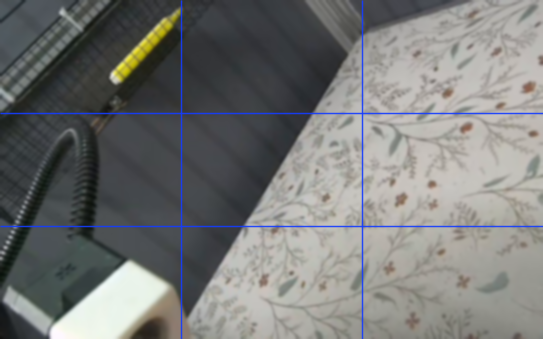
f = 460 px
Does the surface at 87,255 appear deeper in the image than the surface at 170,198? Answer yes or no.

no

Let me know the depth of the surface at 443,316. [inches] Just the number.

15.8

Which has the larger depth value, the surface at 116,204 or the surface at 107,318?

surface at 116,204

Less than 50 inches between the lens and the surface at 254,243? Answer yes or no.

yes

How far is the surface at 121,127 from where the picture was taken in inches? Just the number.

27.4

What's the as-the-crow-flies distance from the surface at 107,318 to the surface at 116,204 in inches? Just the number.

23.0

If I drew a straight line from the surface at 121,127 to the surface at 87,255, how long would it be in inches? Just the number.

22.3

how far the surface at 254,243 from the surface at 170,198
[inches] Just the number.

6.0

